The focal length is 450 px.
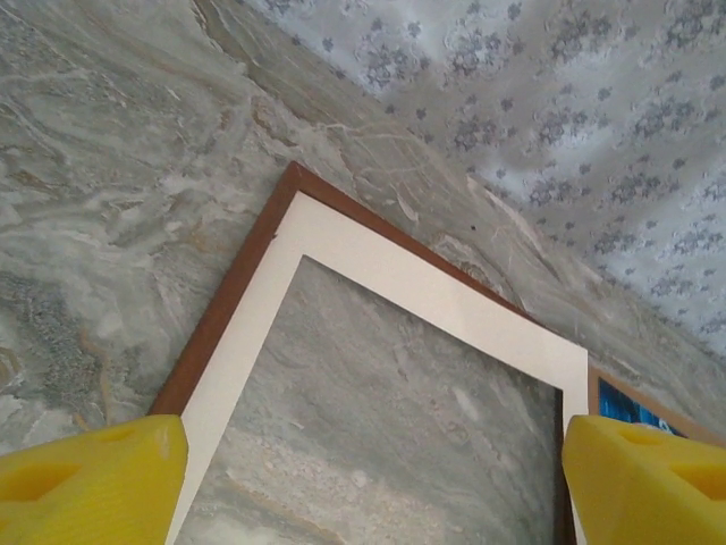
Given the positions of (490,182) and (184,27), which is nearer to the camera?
(184,27)

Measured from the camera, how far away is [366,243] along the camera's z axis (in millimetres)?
372

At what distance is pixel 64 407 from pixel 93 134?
0.172 meters

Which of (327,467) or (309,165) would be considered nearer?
(327,467)

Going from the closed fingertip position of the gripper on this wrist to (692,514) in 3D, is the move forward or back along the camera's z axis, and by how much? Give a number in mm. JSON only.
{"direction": "back", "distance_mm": 35}

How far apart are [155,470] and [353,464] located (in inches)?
8.89

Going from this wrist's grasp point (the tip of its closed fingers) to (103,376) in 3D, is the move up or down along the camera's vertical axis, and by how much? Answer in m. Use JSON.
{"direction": "down", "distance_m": 0.020}

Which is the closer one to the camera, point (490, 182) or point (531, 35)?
point (531, 35)

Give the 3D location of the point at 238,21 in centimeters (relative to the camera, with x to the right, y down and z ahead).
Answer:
(-11.9, -23.0, 40.3)

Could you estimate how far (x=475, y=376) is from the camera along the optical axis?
37.7 cm

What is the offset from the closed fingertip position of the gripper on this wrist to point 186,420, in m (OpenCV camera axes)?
(-0.103, 0.047, 0.154)

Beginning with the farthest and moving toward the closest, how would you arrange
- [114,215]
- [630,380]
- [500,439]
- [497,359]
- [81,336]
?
[630,380], [497,359], [500,439], [114,215], [81,336]

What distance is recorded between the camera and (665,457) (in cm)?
7.0

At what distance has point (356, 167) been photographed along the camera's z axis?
406 millimetres

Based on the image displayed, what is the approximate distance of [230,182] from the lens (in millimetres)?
328

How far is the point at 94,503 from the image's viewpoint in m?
0.065

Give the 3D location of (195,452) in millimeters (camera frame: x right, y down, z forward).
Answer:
(-95, 99, 243)

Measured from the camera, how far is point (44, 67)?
28.7 cm

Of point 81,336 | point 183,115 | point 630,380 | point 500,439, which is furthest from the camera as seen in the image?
point 630,380

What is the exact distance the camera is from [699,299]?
58.6cm

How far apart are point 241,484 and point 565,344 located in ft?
1.137

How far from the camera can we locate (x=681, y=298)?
0.592m

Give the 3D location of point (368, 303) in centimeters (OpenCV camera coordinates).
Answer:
(0.0, 2.4, 34.8)

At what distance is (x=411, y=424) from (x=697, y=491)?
275mm

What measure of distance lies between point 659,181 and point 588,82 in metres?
0.145

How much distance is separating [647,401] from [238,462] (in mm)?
462

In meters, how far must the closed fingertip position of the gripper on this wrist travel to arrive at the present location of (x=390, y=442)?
0.232
